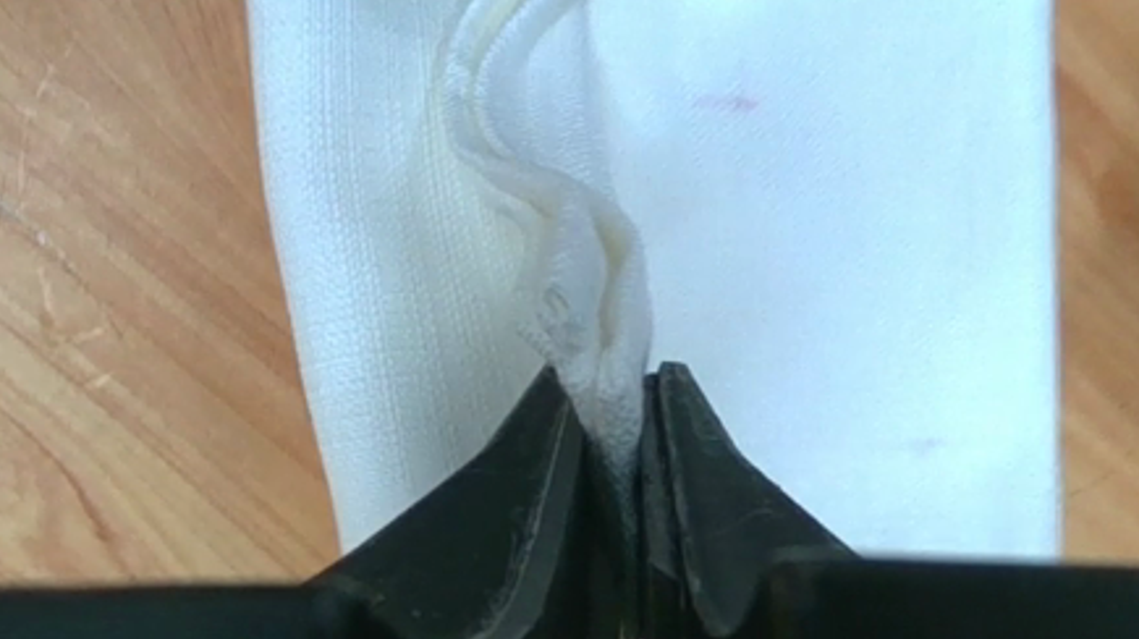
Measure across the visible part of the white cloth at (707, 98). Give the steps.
Real size ≈ 15.6 cm
Edges: (257, 98), (1048, 98)
Apparent size = 1048 - 257 = 791 px
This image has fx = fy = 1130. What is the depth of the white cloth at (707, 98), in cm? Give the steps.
Depth = focal length * real size / apparent size = 1130 * 15.6 / 791 = 22.3 cm
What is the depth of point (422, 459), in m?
0.19
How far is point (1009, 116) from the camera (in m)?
0.23
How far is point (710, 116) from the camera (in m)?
0.22
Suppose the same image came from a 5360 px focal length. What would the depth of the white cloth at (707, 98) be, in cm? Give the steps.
Depth = focal length * real size / apparent size = 5360 * 15.6 / 791 = 105.7 cm
